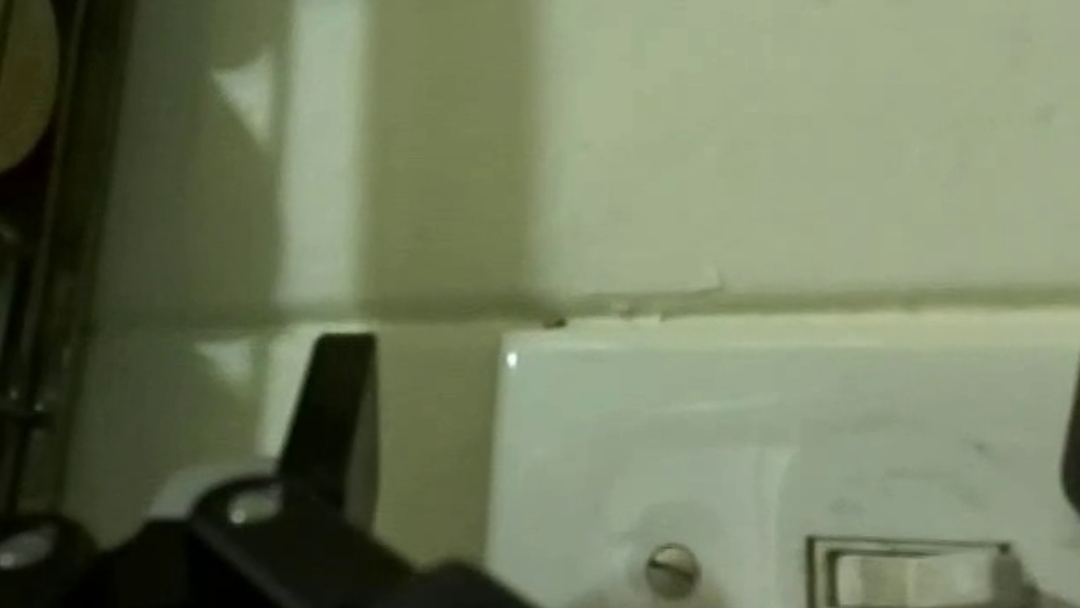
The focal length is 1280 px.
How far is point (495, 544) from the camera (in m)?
0.184
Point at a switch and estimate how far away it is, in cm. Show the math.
Position in the image: (920, 582)
Opposite edges: (805, 577), (1035, 588)
Span in the image = √((1035 − 805)² + (588 − 577)²) = 230 px
Real span ≈ 2.8 cm
Depth = focal length × real span / span in the image = 1280 × 2.8 / 230 = 15.6 cm
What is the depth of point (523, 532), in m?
0.183
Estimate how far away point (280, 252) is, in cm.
21.1
